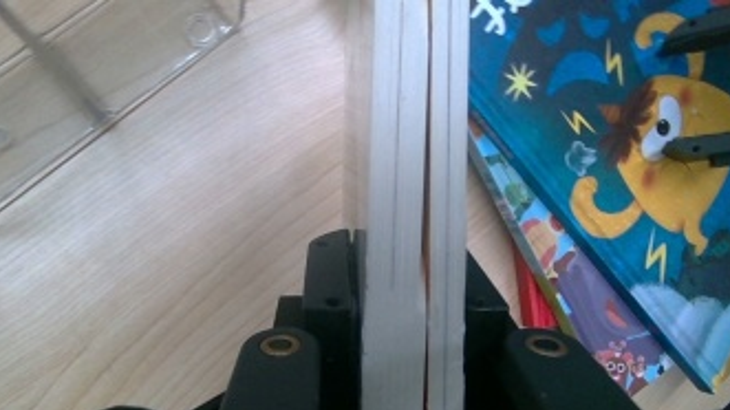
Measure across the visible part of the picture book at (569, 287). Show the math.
Physical size ≈ 13.6 cm
Edge pixels: (486, 186), (647, 382)
Apparent size = √((647 − 486)² + (382 − 186)²) = 254 px
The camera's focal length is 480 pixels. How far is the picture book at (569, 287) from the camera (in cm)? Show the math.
Distance = focal length × physical size / apparent size = 480 × 13.6 / 254 = 25.7 cm
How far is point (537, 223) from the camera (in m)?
0.238
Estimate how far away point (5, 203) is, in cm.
21.1
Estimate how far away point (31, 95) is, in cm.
21.2
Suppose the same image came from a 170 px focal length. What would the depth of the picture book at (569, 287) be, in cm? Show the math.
Distance = focal length × physical size / apparent size = 170 × 13.6 / 254 = 9.1 cm
